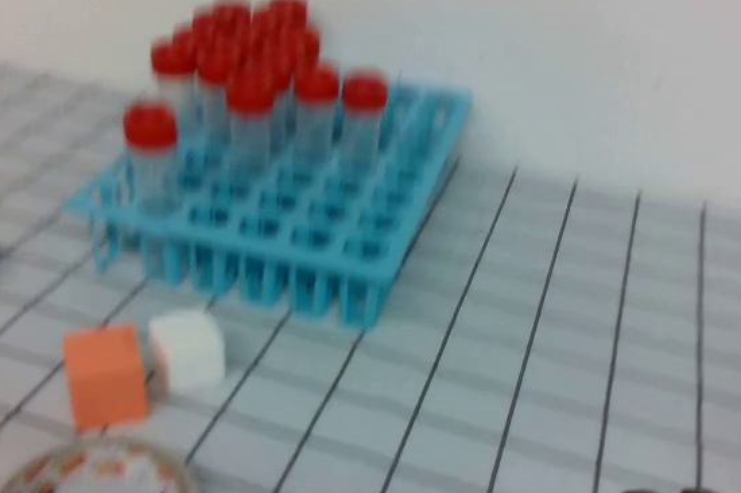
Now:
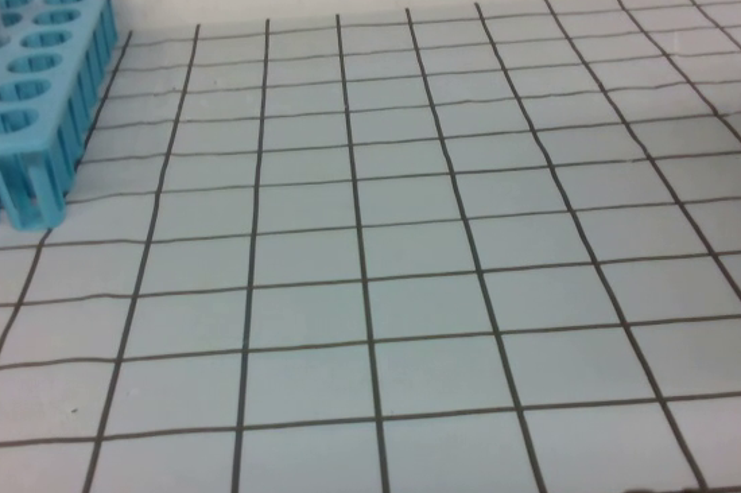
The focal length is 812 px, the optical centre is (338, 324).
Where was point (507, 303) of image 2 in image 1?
out of view
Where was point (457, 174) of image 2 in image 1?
[705, 392]
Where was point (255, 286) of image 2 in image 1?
[508, 437]
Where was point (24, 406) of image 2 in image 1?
[322, 476]
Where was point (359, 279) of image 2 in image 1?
[594, 462]
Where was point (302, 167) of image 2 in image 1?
[571, 339]
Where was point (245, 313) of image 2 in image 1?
[496, 459]
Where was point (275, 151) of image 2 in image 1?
[550, 318]
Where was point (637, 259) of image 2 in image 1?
out of view
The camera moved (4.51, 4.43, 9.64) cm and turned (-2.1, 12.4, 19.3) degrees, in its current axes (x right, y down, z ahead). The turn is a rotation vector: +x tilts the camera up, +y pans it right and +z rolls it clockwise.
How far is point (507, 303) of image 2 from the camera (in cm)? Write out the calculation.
Same point in image 1: out of view, so can't triangulate
Depth ≈ 34.1 cm
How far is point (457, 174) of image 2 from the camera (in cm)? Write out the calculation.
Same point in image 1: (705, 392)
Lens distortion: small
Corrected for the turn = (705, 392) rotated by (2.1, -12.4, -19.3) degrees = (509, 271)
Disparity in y = 271 - 174 = 97 px
Pixels from centre = 271 - 324 = -53 px
Depth = (focal length * move down - pixels from centre * move ahead) / disparity = (812 * 4.43 - (-53) * 9.64) / 97 = (3597.16 - (-510.92)) / 97 = 4108.08 / 97 = 42.4 cm
